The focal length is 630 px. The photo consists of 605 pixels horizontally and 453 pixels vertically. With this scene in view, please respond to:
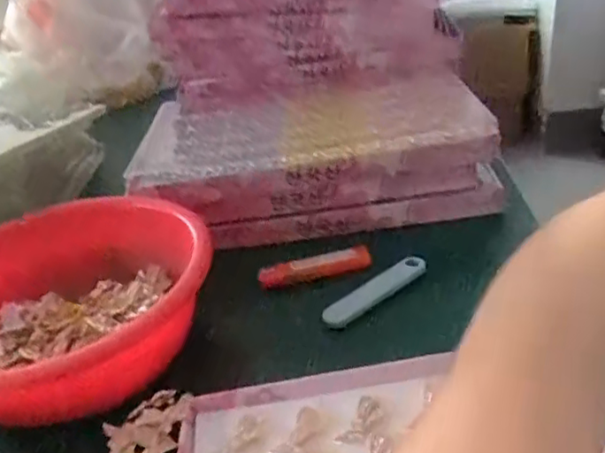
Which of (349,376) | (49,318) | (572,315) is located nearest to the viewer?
(572,315)

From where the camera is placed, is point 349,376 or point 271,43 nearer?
point 349,376

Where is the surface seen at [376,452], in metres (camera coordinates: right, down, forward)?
(0.035, 0.109, 0.304)

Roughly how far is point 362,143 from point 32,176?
1.029 ft

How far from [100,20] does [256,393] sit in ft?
2.551

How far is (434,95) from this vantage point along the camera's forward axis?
2.005 feet

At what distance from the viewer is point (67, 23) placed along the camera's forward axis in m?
0.957

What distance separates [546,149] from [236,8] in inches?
81.59

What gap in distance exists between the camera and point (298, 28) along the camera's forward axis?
2.049 ft

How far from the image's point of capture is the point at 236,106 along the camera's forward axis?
0.659m

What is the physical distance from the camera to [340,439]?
31.6cm

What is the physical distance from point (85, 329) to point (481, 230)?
310 mm

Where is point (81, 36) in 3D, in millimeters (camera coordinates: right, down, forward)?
(-336, -289, 964)

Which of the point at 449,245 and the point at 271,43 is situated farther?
the point at 271,43

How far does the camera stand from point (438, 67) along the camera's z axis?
63.9cm

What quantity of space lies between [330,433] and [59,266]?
27.2 centimetres

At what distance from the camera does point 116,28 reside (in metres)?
0.954

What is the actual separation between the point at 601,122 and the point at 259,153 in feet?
6.956

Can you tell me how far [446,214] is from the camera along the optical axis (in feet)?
1.665

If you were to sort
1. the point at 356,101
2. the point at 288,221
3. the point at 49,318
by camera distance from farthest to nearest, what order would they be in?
1. the point at 356,101
2. the point at 288,221
3. the point at 49,318

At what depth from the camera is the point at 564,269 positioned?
260mm

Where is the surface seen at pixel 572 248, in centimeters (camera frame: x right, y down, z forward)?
(11.1, 0.9, 26.0)

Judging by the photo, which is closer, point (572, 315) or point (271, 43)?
point (572, 315)
